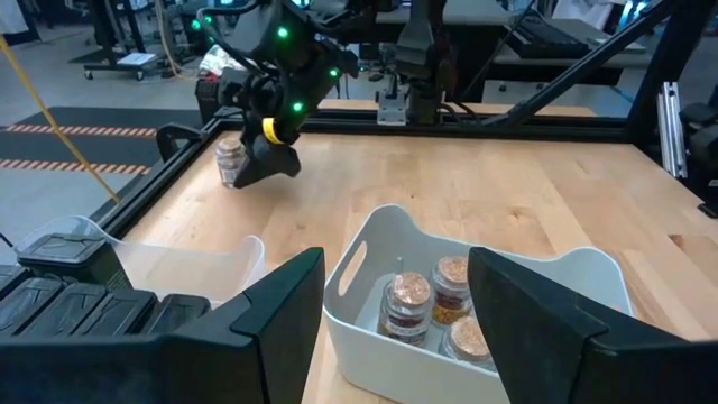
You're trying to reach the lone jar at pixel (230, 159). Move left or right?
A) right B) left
B) left
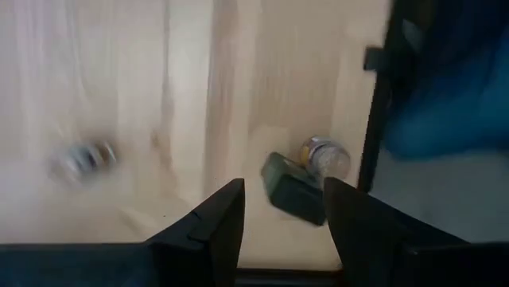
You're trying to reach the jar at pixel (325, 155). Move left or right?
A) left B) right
B) right
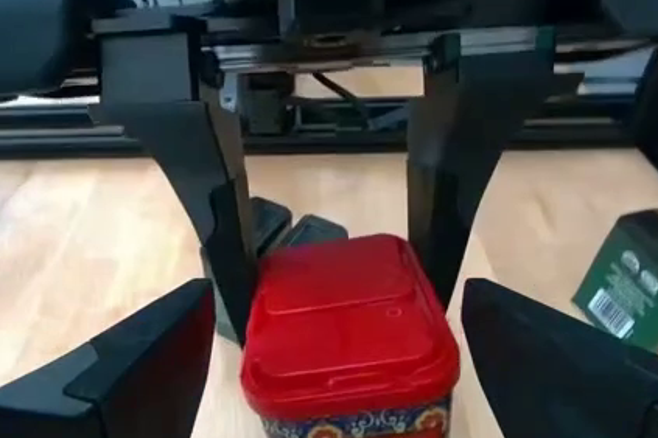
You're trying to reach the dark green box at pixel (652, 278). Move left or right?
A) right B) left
A) right
